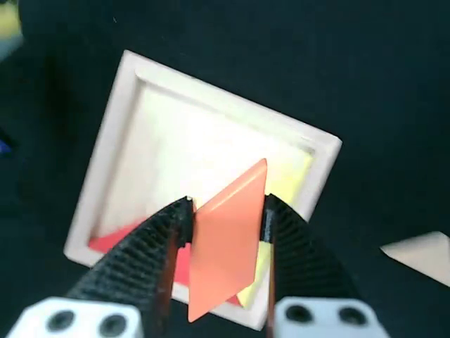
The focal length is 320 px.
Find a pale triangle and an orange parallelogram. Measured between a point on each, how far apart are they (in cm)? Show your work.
Pale triangle: at (422, 253), depth: about 18.8 cm
Orange parallelogram: at (225, 236), depth: about 13.8 cm
Difference in the image plane: about 11.8 cm
Depth difference = 18.8 - 13.8 = 5.0 cm
Distance = sqrt(difference in the image plane^2 + depth difference^2) = sqrt(11.8^2 + 5.0^2) = 12.8 cm
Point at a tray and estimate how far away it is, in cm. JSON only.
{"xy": [133, 105], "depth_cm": 17.6}
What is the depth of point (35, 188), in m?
0.19
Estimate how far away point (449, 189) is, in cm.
18.3
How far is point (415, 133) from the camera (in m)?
0.18
